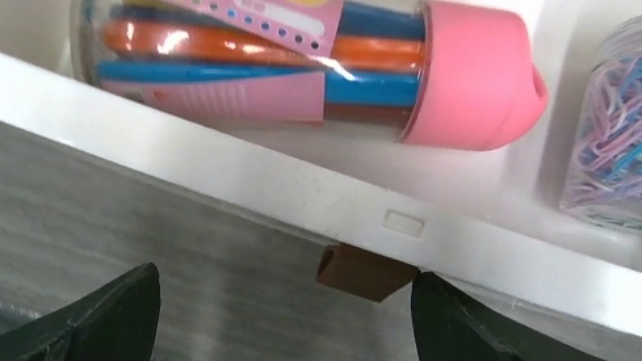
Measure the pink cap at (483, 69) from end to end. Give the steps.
Real size ≈ 3.6 cm
Opposite edges: (470, 148), (493, 9)
Size in pixels = √((493 − 470)² + (148 − 9)²) = 141 px
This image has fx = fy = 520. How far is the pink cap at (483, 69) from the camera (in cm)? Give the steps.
Depth = focal length × real size ÷ size in pixels = 520 × 3.6 ÷ 141 = 13.3 cm
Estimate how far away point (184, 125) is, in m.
0.11
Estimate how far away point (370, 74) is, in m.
0.13
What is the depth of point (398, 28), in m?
0.13
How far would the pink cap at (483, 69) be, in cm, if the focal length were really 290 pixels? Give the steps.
Depth = focal length × real size ÷ size in pixels = 290 × 3.6 ÷ 141 = 7.4 cm
